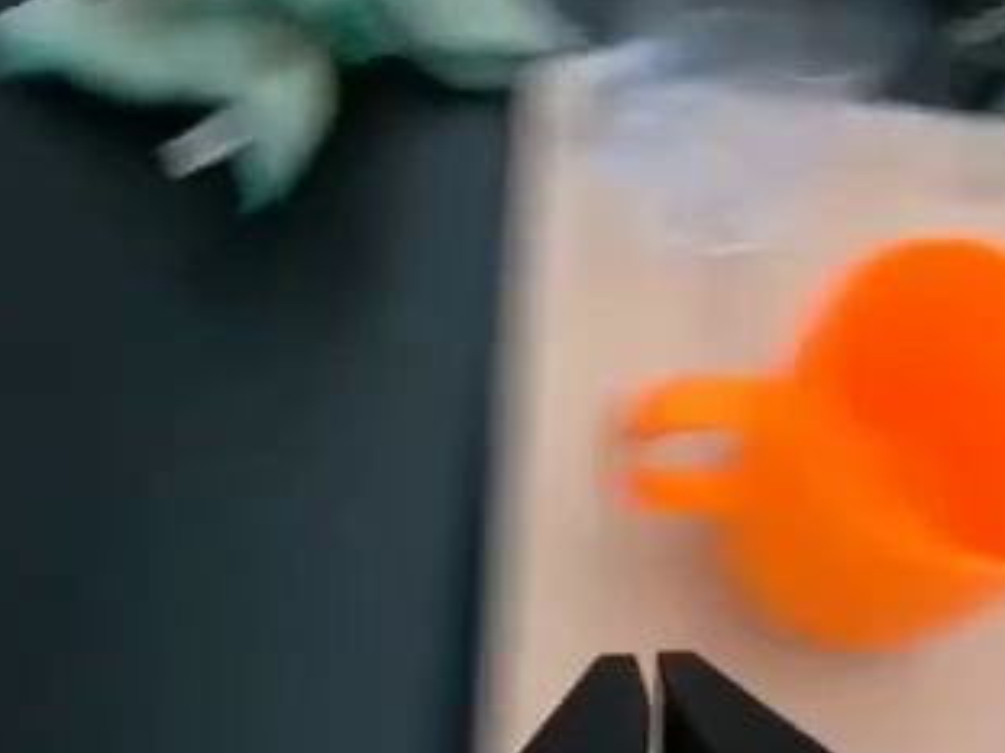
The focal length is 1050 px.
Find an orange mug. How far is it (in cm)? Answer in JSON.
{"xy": [941, 473], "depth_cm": 29.0}
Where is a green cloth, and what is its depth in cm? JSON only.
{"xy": [273, 4], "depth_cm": 49.7}
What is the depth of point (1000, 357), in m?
0.266
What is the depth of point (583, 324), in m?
0.339
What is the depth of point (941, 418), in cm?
28.3
